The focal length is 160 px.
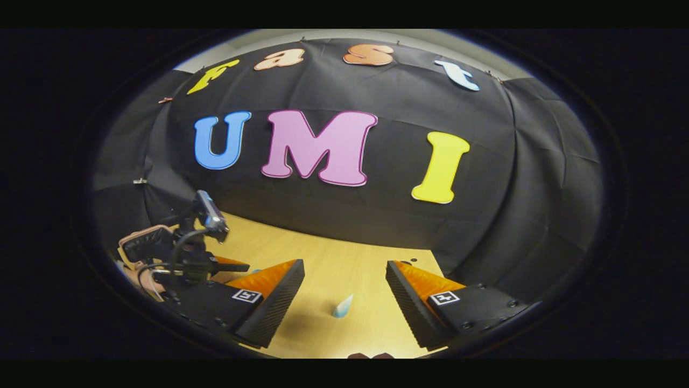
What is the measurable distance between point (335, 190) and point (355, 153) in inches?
6.17

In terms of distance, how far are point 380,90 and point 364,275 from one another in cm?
69.8

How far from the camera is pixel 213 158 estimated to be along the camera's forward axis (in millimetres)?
532

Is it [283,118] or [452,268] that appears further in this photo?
[452,268]

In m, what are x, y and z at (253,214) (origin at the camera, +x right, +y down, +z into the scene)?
(-0.421, 0.040, 0.661)

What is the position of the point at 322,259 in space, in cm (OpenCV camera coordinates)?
(-7.6, 20.3, 53.0)

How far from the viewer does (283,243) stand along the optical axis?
23.29 inches

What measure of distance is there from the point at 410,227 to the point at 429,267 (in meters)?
0.199

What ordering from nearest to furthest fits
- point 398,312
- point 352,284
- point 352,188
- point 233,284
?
1. point 233,284
2. point 398,312
3. point 352,284
4. point 352,188

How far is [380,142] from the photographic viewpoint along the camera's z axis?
0.473 meters

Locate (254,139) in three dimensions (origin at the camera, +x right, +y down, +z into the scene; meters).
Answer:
(-0.352, -0.296, 0.503)

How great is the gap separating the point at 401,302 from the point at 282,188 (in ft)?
1.906

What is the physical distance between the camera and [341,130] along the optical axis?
1.542 ft

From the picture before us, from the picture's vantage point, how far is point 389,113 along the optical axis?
428 millimetres

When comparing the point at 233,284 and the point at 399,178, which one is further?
the point at 399,178

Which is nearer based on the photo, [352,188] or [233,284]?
[233,284]

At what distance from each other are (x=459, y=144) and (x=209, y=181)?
114.0cm

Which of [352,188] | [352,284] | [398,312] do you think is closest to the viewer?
[398,312]

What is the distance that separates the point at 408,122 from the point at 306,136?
0.344 m

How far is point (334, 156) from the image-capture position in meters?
0.508

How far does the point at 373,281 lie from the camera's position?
0.444 m

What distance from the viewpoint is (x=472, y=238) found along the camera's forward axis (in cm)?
55.2

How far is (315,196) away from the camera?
0.579 meters
